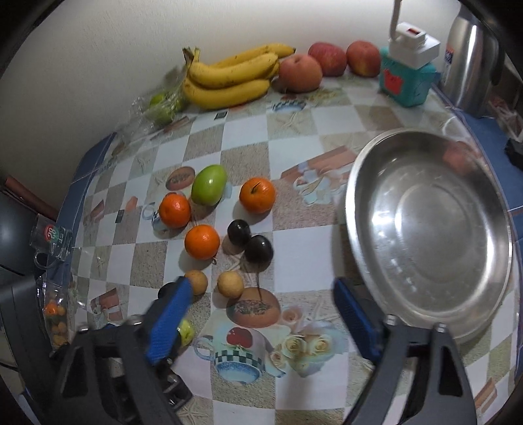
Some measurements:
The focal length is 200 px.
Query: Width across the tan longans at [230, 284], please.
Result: 26 millimeters
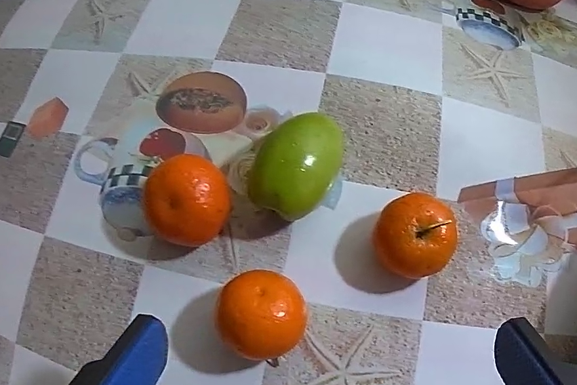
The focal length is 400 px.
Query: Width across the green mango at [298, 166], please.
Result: 35 millimeters
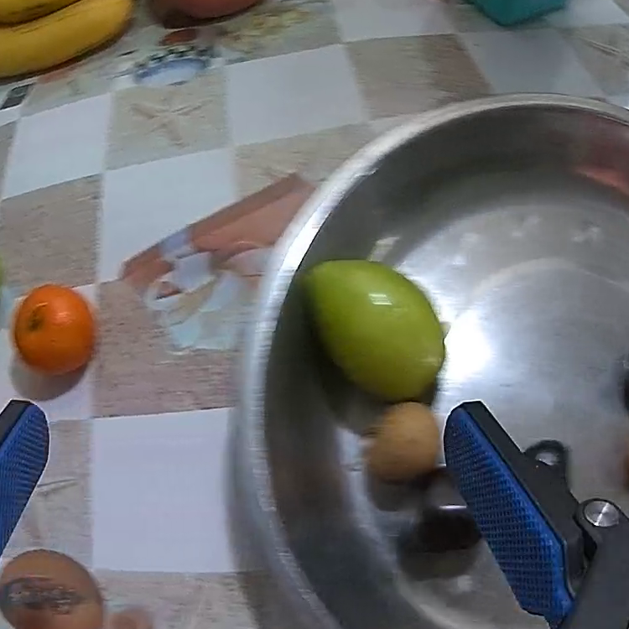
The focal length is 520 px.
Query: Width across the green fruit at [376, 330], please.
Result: 36 millimeters
